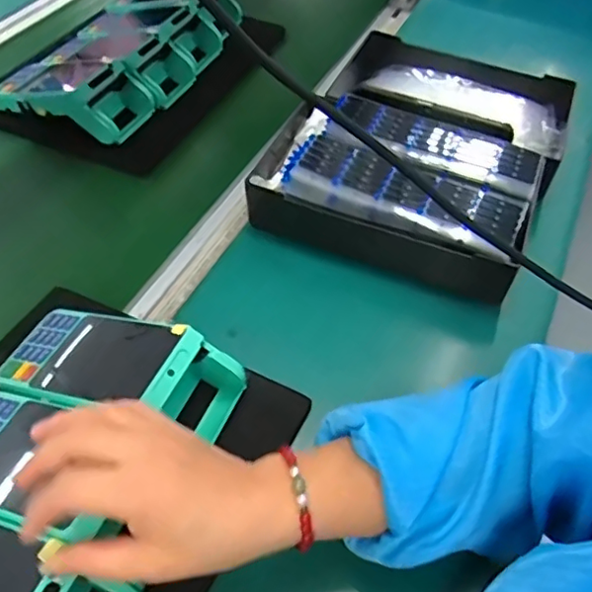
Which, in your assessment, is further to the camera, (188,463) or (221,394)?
(221,394)

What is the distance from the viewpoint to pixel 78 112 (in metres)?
0.624

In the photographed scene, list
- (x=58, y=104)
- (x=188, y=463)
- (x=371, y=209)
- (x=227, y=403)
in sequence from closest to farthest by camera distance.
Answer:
(x=188, y=463) < (x=227, y=403) < (x=371, y=209) < (x=58, y=104)

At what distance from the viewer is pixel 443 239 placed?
1.573ft

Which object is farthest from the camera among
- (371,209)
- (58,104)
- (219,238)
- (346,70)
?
(346,70)

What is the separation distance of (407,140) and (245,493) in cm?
36.8

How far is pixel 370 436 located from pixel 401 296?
247 mm

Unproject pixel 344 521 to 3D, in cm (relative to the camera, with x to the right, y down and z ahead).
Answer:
(2.7, 12.2, 31.6)

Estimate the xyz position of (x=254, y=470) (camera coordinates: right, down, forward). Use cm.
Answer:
(-2.3, 9.7, 32.7)

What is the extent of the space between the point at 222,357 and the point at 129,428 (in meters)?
0.114

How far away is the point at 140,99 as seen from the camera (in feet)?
2.182

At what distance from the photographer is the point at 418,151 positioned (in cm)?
52.4

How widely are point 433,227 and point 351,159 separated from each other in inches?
3.97

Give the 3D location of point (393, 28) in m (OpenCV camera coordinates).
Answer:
(0.149, -0.407, 0.873)

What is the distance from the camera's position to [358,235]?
0.520m

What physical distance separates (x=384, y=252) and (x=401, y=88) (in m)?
0.255

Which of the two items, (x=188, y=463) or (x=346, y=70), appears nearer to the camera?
(x=188, y=463)

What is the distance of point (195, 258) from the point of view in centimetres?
54.9

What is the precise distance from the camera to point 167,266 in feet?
1.795

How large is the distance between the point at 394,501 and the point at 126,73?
544 millimetres

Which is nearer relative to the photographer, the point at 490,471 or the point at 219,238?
the point at 490,471

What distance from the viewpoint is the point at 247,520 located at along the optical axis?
304 mm

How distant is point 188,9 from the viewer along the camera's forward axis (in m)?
0.722
